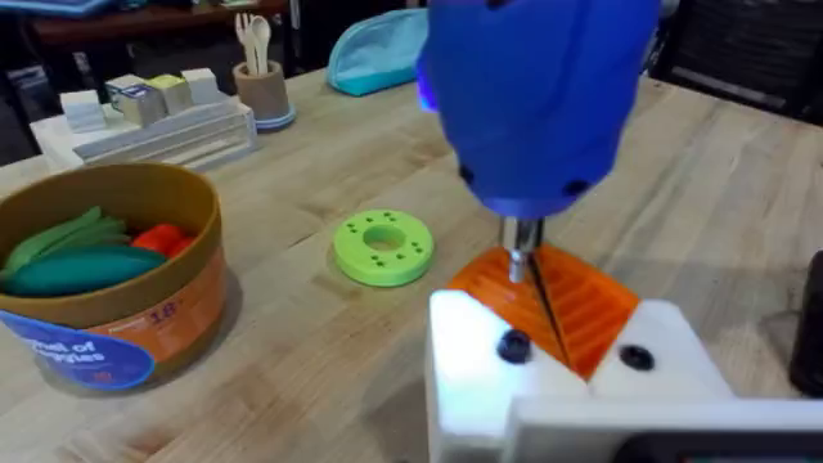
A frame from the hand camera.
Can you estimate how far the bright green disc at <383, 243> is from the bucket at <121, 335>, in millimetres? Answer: That's roughly 223 mm.
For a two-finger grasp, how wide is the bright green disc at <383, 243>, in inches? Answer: It measures about 3.4 in.
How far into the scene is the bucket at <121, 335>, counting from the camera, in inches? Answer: The bucket at <121, 335> sits about 10.4 in away.
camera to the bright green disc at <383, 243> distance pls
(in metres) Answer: 0.431 m or so.
